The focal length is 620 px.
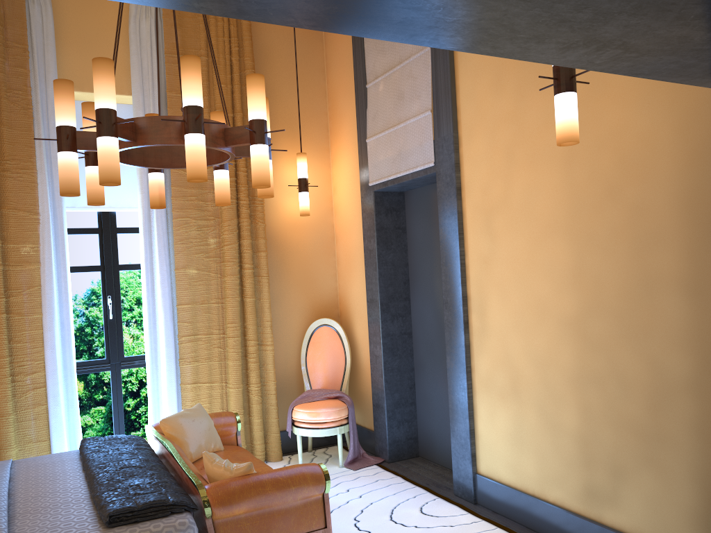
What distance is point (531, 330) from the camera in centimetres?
344

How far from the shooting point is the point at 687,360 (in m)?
2.62

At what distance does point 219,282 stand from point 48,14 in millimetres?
2310

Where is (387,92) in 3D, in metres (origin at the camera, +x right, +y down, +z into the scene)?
(0.24, -1.40, 4.60)

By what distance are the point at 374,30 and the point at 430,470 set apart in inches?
149

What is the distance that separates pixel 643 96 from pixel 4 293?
4.11 m

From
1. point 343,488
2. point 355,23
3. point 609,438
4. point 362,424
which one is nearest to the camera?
point 355,23

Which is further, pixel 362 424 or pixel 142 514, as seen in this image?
pixel 362 424

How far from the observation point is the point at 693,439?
262 centimetres

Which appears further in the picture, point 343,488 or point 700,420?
point 343,488

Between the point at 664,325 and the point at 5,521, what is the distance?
2926mm

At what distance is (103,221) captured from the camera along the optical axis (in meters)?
4.91

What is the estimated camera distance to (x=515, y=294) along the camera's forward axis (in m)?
3.54

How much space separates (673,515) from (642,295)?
0.98 metres

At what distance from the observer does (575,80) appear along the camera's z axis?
2.44 meters

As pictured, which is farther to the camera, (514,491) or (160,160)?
(514,491)

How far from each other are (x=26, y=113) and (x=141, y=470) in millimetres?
2790

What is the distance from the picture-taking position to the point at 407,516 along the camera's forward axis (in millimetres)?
3768

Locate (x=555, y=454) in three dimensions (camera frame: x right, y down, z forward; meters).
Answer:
(1.08, 0.95, 3.33)

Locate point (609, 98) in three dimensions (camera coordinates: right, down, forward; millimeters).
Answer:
(1199, -854, 2900)

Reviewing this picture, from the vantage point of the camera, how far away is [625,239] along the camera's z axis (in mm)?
2863

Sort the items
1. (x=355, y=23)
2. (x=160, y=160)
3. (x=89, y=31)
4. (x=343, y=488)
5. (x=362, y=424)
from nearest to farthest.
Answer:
(x=355, y=23) → (x=160, y=160) → (x=343, y=488) → (x=89, y=31) → (x=362, y=424)

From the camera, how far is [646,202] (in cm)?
276
